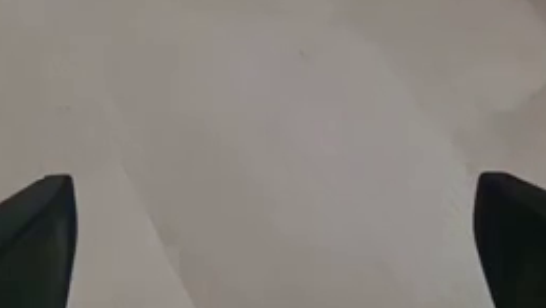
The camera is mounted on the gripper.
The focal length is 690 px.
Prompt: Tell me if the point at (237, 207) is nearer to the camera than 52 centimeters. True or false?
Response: True.

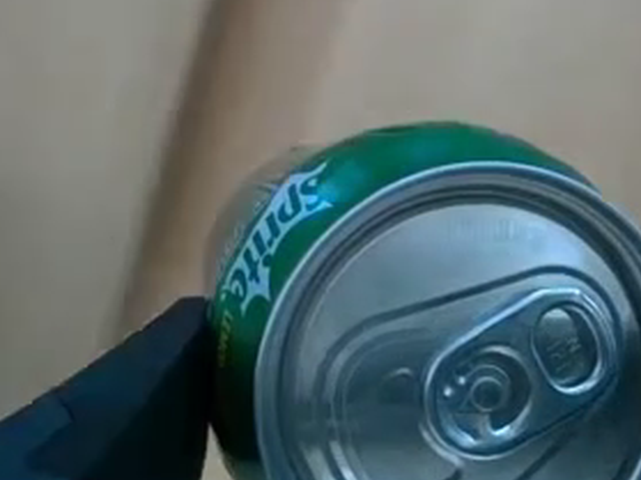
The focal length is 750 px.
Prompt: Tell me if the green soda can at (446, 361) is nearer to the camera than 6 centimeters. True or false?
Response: False.

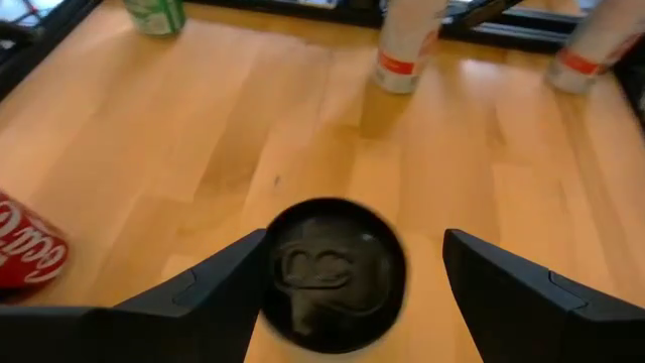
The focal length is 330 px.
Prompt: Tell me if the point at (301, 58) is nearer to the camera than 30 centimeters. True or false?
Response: False.

